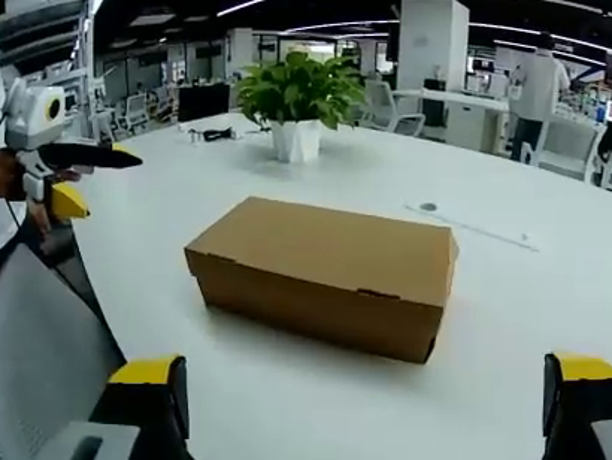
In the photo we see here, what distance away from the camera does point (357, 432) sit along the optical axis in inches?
9.60

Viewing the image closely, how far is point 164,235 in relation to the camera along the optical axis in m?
0.585

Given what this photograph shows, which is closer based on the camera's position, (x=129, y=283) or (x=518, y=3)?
(x=129, y=283)

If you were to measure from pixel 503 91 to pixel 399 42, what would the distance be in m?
2.199

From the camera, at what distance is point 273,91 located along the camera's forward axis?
2.655 ft

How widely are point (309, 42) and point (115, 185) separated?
251.84 inches

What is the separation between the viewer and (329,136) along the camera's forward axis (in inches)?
47.10

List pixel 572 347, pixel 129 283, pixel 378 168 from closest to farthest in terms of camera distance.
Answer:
1. pixel 572 347
2. pixel 129 283
3. pixel 378 168

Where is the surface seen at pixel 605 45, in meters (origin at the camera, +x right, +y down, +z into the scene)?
(5.409, -3.571, 3.059)

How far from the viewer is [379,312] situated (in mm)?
285

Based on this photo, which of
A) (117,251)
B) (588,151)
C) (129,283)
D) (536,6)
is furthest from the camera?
(536,6)

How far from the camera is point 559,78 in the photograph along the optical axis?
1.724 metres

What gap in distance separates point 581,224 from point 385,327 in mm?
593

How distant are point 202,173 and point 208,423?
2.482ft

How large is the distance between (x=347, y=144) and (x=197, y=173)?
0.529m

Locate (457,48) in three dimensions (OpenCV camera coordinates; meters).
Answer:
(2.621, -3.350, 4.559)

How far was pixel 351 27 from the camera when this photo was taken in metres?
5.416

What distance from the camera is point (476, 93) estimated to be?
4522 mm

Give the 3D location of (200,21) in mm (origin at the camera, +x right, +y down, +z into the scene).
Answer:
(-2623, -4606, 5738)

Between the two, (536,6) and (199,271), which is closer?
(199,271)

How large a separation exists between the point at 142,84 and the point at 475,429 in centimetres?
750.8

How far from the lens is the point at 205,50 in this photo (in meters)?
6.147

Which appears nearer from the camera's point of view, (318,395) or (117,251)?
(318,395)
